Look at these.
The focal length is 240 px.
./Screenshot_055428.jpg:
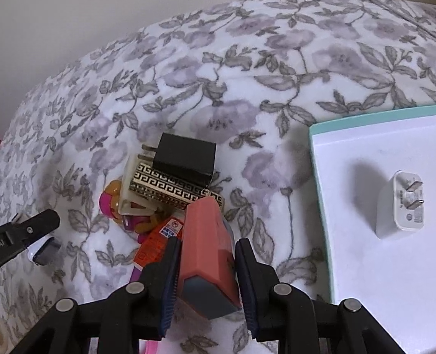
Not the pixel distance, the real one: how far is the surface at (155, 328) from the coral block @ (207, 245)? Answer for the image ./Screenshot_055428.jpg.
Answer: Best guess: 1.8 inches.
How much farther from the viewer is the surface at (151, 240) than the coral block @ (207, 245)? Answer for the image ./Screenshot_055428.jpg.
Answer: Around 3.1 inches, I think.
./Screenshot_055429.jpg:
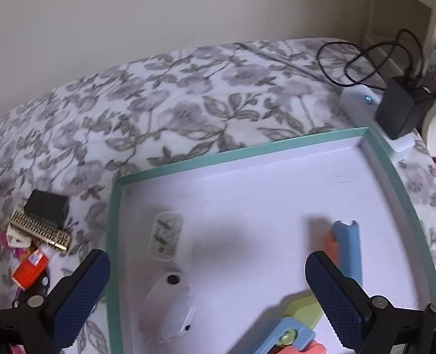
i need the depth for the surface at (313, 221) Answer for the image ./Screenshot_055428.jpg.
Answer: Looks like 7.0 inches.
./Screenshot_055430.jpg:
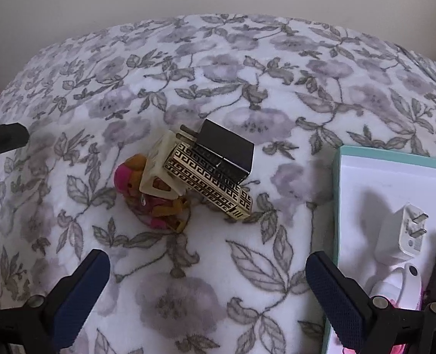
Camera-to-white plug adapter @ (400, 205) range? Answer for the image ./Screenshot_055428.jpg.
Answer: 4.7 inches, roughly.
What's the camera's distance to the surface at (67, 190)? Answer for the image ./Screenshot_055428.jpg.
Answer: That's 11.5 inches.
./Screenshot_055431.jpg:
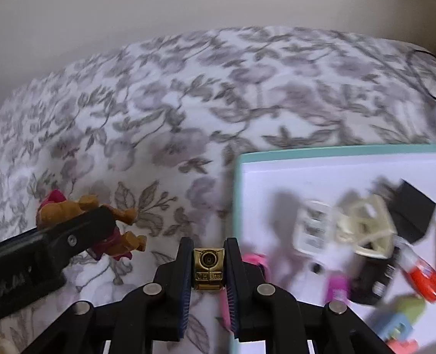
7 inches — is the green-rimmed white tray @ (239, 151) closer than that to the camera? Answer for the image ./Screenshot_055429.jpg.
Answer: No
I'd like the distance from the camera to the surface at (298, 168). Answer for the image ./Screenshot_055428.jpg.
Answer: It's roughly 7.8 inches from the lens.
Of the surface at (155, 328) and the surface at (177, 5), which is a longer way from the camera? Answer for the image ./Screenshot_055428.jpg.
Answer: The surface at (177, 5).
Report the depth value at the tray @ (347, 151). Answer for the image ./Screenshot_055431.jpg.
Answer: About 8.2 inches from the camera.
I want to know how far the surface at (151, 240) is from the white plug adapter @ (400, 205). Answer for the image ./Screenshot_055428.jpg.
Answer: My estimate is 7.3 inches.
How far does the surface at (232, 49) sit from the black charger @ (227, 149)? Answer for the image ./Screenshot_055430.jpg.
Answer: 8.6 inches or so.
